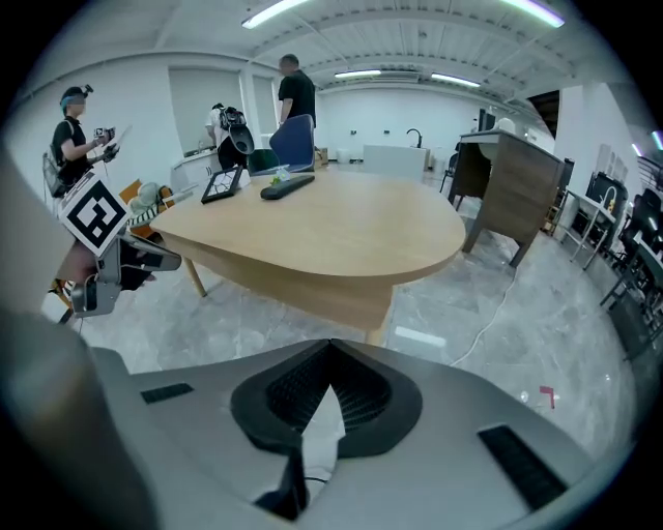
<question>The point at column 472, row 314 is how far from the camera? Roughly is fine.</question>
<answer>Approx. 21 in</answer>
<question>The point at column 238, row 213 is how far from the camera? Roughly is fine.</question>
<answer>Approx. 10 in</answer>
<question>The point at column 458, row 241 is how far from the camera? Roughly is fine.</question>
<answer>Approx. 6 in</answer>
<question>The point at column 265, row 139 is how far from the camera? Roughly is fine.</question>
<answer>Approx. 115 in</answer>
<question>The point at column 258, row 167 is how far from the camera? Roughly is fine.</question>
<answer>Approx. 91 in</answer>
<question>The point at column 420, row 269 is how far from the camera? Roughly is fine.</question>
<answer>Approx. 5 in</answer>
